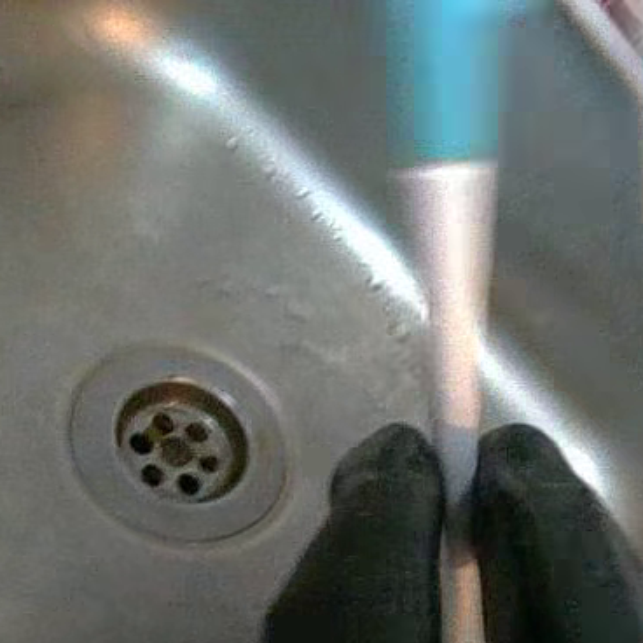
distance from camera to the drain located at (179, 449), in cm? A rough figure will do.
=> 27 centimetres
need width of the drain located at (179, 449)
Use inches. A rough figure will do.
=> 3 inches
